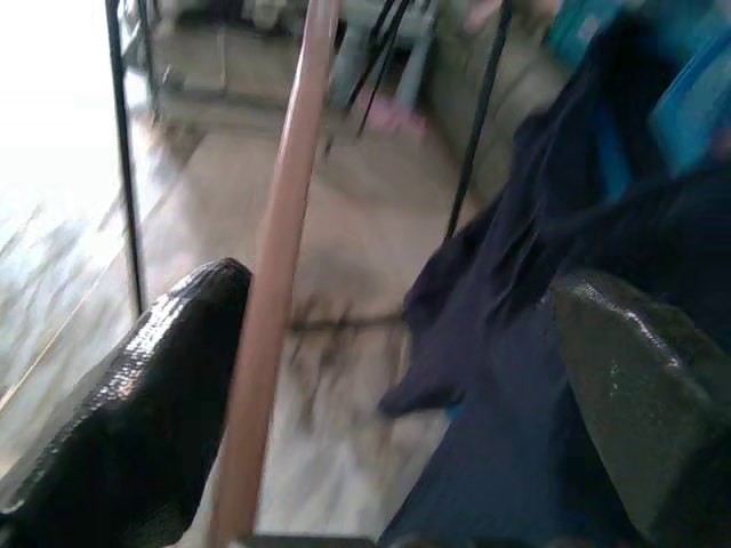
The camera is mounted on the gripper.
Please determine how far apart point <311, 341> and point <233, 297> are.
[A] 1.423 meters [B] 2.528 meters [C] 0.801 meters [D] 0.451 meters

C

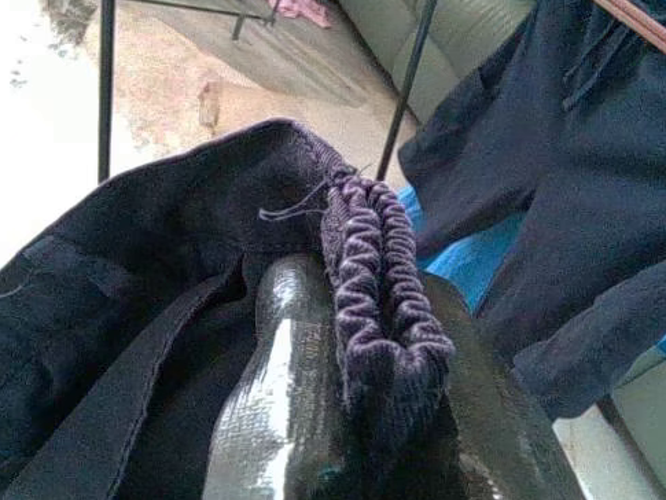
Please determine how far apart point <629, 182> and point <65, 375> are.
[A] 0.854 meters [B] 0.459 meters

B

